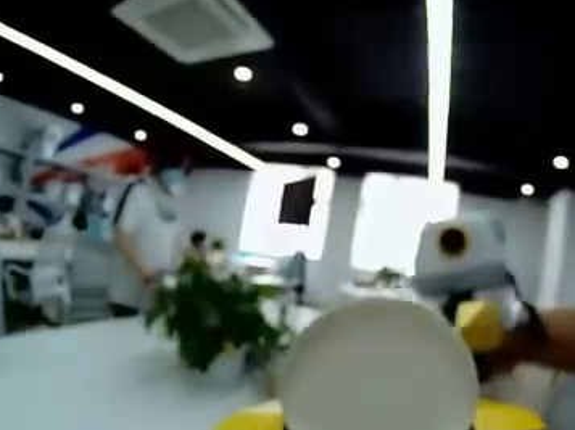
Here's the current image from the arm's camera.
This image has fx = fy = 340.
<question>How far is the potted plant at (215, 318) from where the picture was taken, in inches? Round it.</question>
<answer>29 in</answer>
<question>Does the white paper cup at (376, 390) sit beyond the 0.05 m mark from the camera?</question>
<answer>Yes</answer>
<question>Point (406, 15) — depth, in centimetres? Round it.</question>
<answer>218 cm</answer>
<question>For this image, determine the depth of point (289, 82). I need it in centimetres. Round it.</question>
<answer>371 cm</answer>
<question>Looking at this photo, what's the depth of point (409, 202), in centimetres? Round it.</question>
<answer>550 cm</answer>
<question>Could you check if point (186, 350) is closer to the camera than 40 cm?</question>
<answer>No</answer>
